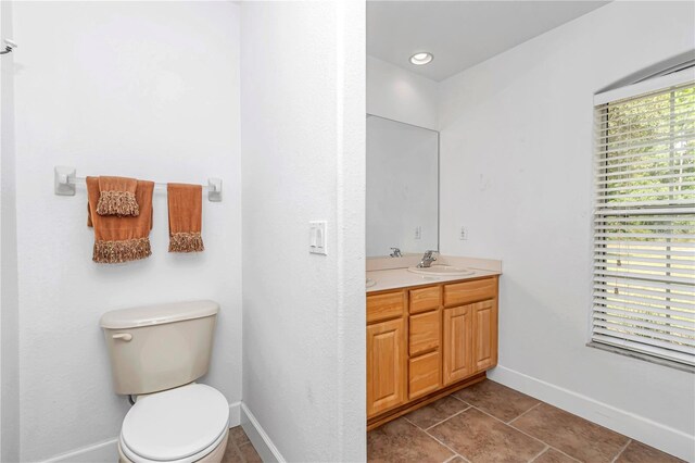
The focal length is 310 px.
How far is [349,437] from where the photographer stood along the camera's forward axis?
1.05 metres

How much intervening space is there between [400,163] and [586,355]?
70.8 inches

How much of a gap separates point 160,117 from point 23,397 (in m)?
1.38

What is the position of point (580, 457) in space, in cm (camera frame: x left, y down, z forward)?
(-118, 114, 159)

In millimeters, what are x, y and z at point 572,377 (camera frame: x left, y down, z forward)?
(-1423, 922, 1983)

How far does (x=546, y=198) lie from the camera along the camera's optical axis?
2.12 m

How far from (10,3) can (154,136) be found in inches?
26.7

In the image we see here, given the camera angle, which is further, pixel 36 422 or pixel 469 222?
pixel 469 222

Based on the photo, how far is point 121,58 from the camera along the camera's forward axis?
4.97 feet

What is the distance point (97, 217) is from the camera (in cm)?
138

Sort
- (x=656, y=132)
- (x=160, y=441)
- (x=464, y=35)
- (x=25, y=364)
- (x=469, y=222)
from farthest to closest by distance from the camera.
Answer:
1. (x=469, y=222)
2. (x=464, y=35)
3. (x=656, y=132)
4. (x=25, y=364)
5. (x=160, y=441)

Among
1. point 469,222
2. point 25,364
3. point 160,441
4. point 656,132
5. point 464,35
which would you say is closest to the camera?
point 160,441

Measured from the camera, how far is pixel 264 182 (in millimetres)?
1530

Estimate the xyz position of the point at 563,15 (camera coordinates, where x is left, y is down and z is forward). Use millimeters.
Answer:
(-1328, -1328, 1936)

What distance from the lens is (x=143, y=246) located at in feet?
4.88

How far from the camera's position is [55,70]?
1.38 metres

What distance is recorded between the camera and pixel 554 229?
2.08 metres

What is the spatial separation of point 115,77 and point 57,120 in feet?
1.06

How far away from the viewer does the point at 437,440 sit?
5.65 ft

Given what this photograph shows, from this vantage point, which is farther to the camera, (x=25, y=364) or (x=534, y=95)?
(x=534, y=95)

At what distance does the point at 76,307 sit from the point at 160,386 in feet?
1.73

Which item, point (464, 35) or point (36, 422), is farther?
point (464, 35)

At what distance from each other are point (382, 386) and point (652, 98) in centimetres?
220
